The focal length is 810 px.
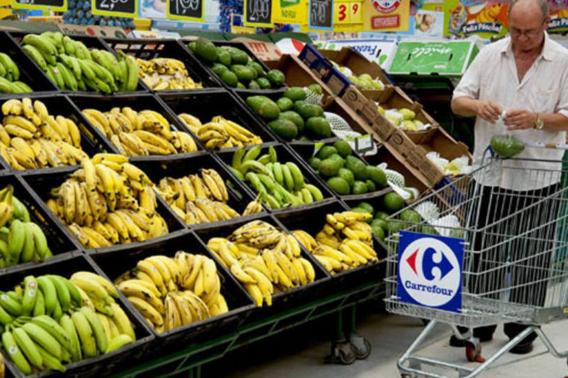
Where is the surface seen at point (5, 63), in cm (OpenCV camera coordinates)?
(-150, -68, 438)

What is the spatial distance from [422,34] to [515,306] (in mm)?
14950

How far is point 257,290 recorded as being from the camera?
12.9 feet

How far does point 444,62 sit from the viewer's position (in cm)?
761

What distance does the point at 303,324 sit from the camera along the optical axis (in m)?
5.51

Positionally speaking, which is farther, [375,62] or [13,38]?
[375,62]

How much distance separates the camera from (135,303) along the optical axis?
11.5 feet

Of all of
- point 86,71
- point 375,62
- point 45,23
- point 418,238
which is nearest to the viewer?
point 418,238

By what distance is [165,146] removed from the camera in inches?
179

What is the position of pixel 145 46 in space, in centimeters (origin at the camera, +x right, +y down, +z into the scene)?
(-116, -120, 680)

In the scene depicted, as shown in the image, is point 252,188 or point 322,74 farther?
point 322,74

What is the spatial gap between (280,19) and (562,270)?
6230 millimetres

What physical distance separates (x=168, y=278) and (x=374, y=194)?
2069 millimetres

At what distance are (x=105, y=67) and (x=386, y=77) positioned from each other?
3488 mm

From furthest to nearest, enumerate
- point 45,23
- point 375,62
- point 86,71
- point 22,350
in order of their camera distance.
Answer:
1. point 375,62
2. point 45,23
3. point 86,71
4. point 22,350

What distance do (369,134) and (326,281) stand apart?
5.84 ft

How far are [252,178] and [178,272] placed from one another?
1129 millimetres

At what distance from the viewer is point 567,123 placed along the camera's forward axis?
13.4 ft

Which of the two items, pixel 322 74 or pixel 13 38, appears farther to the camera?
pixel 322 74

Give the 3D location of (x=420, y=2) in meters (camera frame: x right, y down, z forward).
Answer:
(2.69, -3.68, 15.97)

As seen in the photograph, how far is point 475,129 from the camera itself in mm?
4445

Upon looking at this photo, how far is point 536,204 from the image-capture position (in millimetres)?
3717

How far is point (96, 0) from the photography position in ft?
21.5
